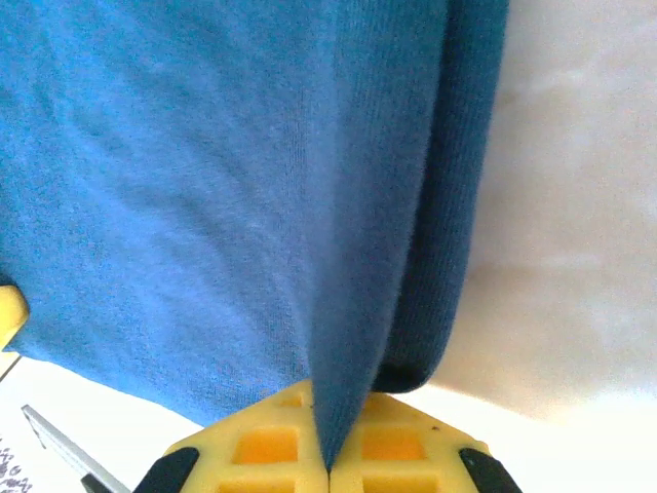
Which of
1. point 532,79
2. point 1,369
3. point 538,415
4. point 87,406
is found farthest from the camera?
point 87,406

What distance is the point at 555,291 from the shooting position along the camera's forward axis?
0.235 feet

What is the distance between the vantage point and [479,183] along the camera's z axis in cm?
7.0

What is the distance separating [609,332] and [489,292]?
0.021 metres

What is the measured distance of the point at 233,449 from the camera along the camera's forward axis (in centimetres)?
6.5

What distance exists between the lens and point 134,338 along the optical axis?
0.146 m

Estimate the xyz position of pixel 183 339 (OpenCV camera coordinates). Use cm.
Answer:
(-4.7, 2.9, 13.1)

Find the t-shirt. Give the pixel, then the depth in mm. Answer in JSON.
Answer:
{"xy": [205, 185], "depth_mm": 108}

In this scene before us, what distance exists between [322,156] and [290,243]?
2.6 cm

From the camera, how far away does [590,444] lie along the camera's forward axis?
0.079m

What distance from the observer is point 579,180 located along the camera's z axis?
0.063 m

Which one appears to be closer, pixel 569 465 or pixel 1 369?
pixel 569 465

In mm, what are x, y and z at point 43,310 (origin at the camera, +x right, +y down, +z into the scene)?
(-120, 25, 168)

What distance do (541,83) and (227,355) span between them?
10.5 centimetres

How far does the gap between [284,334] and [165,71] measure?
75 millimetres

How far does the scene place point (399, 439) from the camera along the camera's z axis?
0.071 m

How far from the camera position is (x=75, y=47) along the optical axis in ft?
0.391
